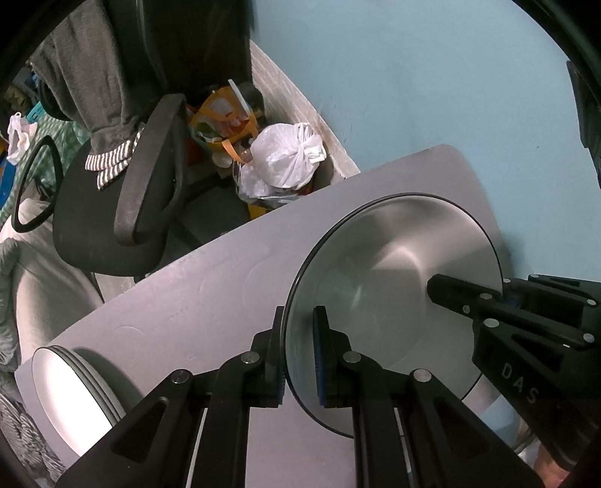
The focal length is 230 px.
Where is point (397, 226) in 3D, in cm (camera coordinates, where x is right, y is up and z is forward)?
(5.1, 1.5, 11.1)

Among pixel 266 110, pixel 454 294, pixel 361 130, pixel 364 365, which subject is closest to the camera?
pixel 364 365

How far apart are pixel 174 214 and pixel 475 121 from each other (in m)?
0.532

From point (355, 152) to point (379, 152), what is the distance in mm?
93

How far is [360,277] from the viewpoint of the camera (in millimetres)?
128

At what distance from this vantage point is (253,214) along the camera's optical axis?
0.727 metres

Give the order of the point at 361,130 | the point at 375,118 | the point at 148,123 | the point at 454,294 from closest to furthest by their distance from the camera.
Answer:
the point at 454,294 → the point at 148,123 → the point at 375,118 → the point at 361,130

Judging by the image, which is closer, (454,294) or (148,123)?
(454,294)

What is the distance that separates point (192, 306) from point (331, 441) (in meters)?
0.197

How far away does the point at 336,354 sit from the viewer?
0.259ft

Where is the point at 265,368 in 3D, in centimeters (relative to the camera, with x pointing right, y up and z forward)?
(-1.2, -4.1, 7.5)

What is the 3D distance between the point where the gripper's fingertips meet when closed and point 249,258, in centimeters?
8.5

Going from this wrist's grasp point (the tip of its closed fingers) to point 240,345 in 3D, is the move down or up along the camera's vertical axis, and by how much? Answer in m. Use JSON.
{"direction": "down", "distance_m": 0.046}

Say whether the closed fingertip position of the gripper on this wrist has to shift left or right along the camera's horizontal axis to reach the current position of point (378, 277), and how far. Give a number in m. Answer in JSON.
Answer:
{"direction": "right", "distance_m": 0.047}

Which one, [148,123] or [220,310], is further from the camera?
[148,123]

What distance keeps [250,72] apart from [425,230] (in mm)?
988

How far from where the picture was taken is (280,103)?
68.1 centimetres

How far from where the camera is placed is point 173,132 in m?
0.354

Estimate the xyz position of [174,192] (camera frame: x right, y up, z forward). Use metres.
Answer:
(-0.259, 0.129, 0.419)

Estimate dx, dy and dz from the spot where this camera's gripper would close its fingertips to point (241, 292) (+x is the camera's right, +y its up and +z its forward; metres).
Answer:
(-0.049, 0.002, 0.062)

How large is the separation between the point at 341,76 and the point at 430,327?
0.458 meters

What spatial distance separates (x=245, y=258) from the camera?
196 millimetres

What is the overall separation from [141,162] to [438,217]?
1.147ft

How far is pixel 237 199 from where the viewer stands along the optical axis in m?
0.854

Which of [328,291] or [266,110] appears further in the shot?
[266,110]

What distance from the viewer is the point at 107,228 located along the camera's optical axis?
1.291 ft

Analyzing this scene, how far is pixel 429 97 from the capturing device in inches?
8.75
